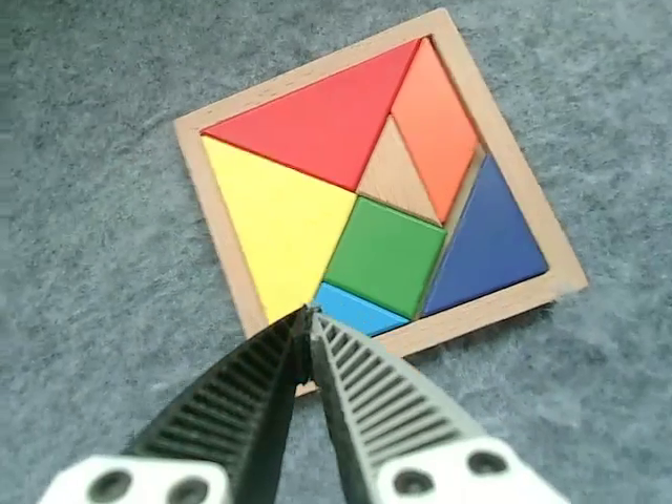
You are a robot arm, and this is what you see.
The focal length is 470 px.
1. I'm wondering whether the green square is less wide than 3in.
yes
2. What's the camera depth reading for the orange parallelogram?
7.1in
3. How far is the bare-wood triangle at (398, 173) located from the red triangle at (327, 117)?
1.4in
